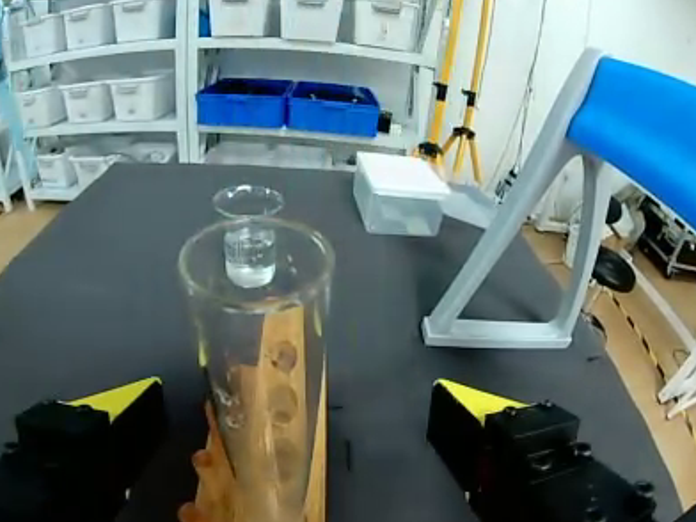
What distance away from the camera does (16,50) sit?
131.7 cm

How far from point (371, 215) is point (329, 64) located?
1897 millimetres

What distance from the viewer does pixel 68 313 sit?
0.916ft

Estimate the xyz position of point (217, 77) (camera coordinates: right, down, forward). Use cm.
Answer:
(-73.4, -107.5, 189.8)

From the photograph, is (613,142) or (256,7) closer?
(613,142)

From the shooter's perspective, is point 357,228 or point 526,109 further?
point 526,109

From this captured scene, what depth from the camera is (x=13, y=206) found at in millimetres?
1755

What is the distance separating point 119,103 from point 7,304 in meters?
1.687

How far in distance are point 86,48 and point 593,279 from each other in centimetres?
264.0

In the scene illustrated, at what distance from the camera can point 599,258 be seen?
4.580 feet

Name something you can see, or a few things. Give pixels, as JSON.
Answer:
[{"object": "clear test tube", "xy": [253, 370]}, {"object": "clear tip box", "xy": [403, 192]}]

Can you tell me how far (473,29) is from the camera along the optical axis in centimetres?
184.3

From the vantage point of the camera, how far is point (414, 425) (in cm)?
25.6

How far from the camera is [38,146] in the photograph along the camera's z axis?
179.9 centimetres

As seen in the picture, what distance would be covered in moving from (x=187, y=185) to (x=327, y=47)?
122.2 cm

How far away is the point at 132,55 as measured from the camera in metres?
1.765

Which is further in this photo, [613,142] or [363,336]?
[363,336]

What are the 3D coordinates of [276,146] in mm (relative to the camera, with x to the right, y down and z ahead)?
(-396, -647, 2017)
